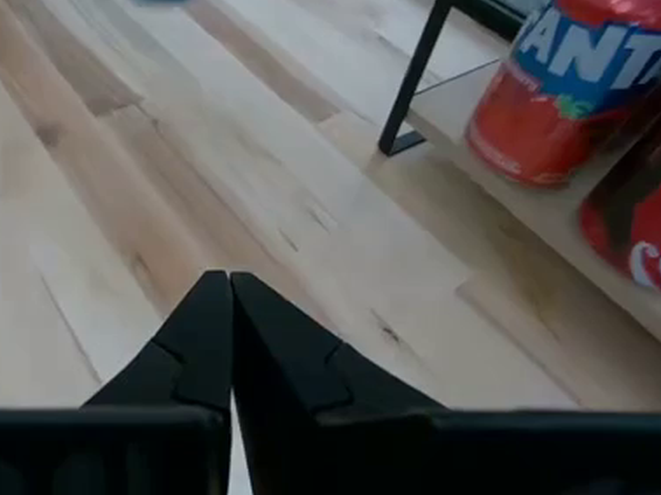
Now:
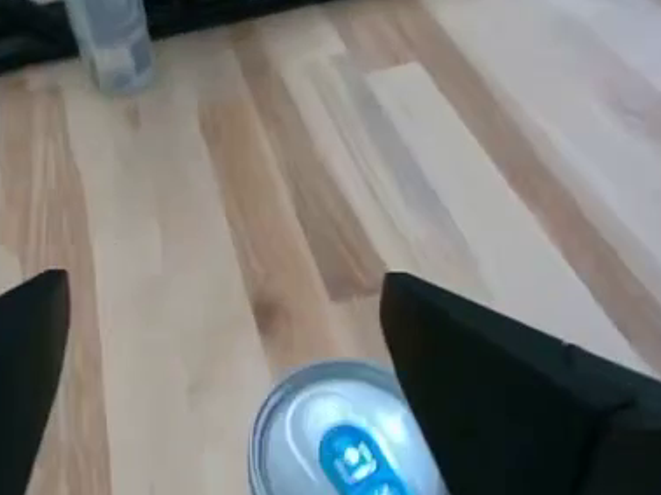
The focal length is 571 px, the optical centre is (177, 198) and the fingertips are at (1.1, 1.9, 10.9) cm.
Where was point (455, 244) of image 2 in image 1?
[178, 71]
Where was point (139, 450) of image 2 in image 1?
out of view
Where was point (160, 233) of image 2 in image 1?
out of view
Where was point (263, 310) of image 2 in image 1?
[44, 132]
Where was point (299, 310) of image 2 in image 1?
[73, 126]
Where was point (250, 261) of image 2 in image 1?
[27, 104]
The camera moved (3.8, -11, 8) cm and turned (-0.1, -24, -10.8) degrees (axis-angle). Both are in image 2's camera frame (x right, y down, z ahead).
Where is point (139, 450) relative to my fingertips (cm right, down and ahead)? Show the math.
Match in image 1: out of view, so can't triangulate
Estimated depth ≈ 27.8 cm
Right of the camera = (x - centre x) · depth / focal length = (139 - 177) · 27.8 / 571 = -1.9 cm
Down from the camera = (y - centre y) · depth / focal length = (450 - 198) · 27.8 / 571 = 12.3 cm
From the fingertips = (right, down, depth) - fingertips = (-1.9, 12.3, 27.8) - (1.1, 1.9, 10.9) = (-3.0, 10.4, 16.9) cm
Is that point where the fingertips would close? no
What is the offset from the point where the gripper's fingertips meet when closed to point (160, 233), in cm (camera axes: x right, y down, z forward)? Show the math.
Match in image 1: out of view, so can't triangulate
Estimated depth ≈ 36.4 cm
Right of the camera = (x - centre x) · depth / focal length = (160 - 177) · 36.4 / 571 = -1.1 cm
Down from the camera = (y - centre y) · depth / focal length = (233 - 198) · 36.4 / 571 = 2.2 cm
From the fingertips = (right, down, depth) - fingertips = (-1.1, 2.2, 36.4) - (1.1, 1.9, 10.9) = (-2.2, 0.3, 25.5) cm
Is that point where the fingertips would close? no
